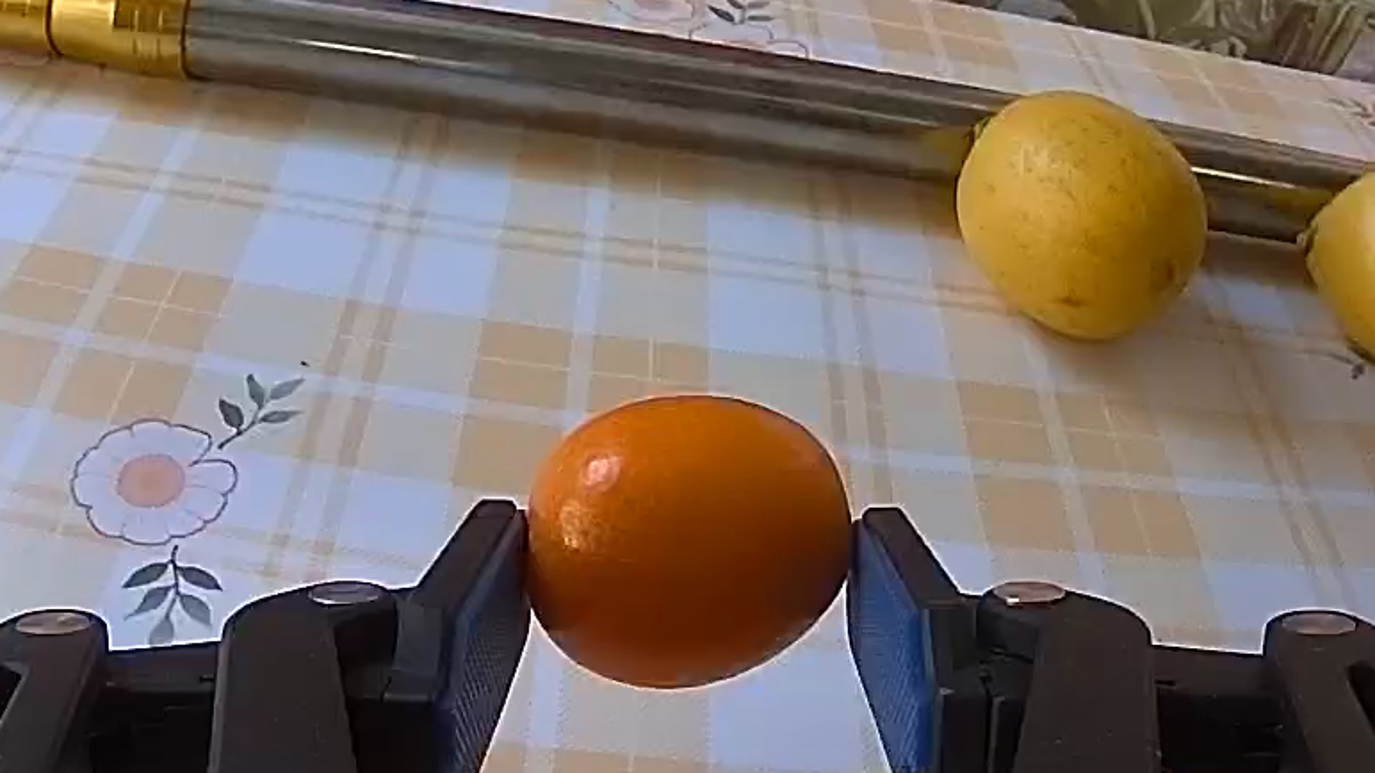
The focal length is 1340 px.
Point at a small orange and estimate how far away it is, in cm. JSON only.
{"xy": [690, 528], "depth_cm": 12.9}
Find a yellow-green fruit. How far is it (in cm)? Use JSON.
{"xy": [1085, 223], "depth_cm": 28.6}
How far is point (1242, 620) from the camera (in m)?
0.24
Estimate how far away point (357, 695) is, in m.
0.10
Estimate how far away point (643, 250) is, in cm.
31.4
